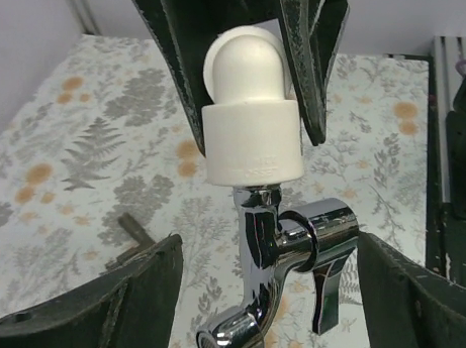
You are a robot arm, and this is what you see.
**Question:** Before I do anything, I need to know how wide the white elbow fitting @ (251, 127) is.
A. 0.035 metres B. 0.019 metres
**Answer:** A

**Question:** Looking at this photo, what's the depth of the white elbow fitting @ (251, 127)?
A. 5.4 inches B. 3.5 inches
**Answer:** A

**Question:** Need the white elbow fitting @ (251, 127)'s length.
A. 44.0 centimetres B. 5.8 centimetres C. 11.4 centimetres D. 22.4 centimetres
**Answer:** B

